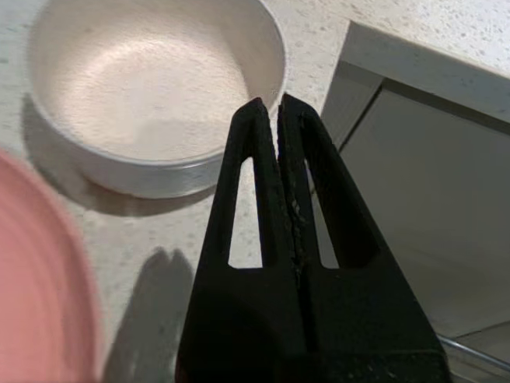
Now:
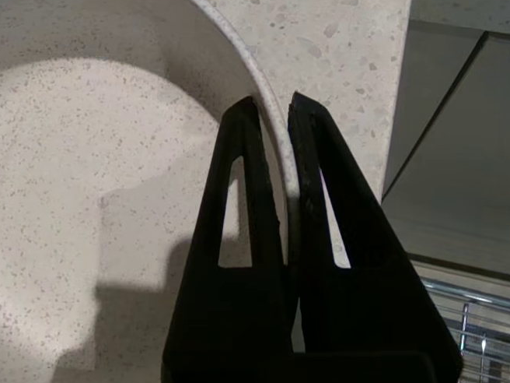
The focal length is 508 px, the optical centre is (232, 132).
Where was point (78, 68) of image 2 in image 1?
[159, 21]
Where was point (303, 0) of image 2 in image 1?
[284, 24]
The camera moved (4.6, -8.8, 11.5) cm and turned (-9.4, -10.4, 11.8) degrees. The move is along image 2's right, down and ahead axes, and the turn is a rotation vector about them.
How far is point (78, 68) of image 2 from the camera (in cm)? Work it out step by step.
In image 1: (159, 21)
Lens distortion: small
With the camera's turn undone = (159, 21) rotated by (9.4, 10.4, -11.8) degrees = (219, -59)
Disparity in x = 219 - 78 = 141 px
Pixels from centre = 219 - 232 = -13 px
Depth = (focal length · move right - pixels from centre · move ahead) / disparity = (508 · 4.6 - (-13) · 11.5) / 141 = (2336.8 - (-149.5)) / 141 = 2486.3 / 141 = 17.6 cm
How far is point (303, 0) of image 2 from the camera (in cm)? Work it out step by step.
In image 1: (284, 24)
Lens distortion: small
With the camera's turn undone = (284, 24) rotated by (9.4, 10.4, -11.8) degrees = (350, -91)
Disparity in y = -91 - 0 = -91 px
Pixels from centre = -91 - 132 = -223 px
Depth = (focal length · move down - pixels from centre · move ahead) / disparity = (508 · (-8.8) - (-223) · 11.5) / (-91) = (-4470.4 - (-2564.5)) / (-91) = -1905.9 / (-91) = 20.9 cm
